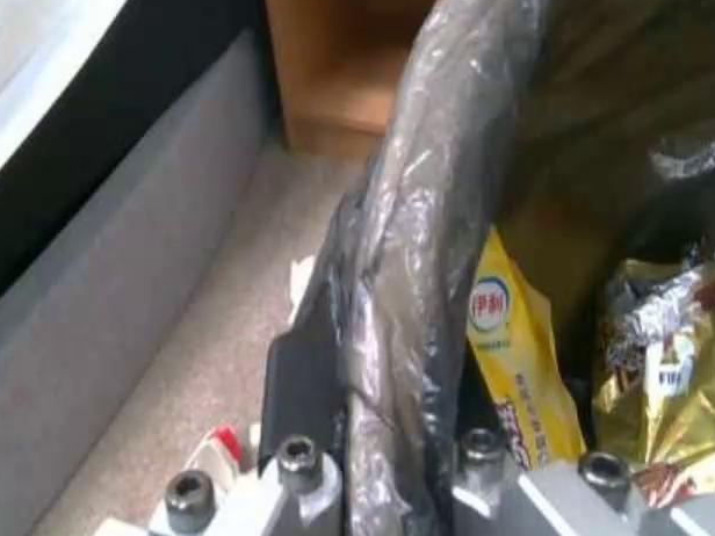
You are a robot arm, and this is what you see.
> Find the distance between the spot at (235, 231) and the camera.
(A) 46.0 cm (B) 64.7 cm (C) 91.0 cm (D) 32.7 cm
(C) 91.0 cm
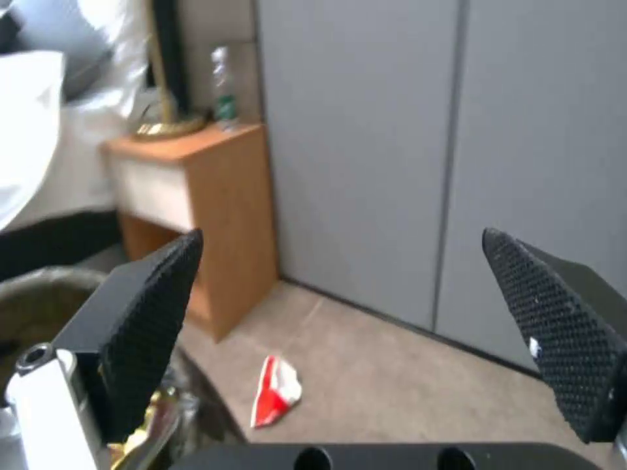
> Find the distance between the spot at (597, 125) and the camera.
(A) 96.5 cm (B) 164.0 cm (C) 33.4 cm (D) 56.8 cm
(D) 56.8 cm
